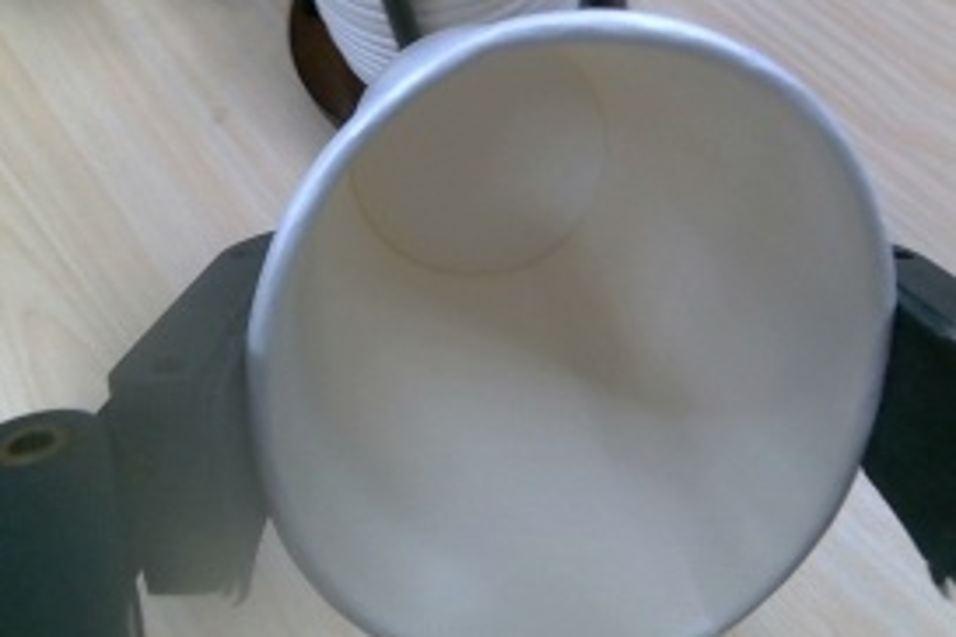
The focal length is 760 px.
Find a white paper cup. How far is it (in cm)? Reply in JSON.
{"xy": [576, 337], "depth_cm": 13.1}
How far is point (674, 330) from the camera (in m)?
0.11
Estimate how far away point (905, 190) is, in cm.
20.7
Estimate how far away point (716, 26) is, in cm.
23.6
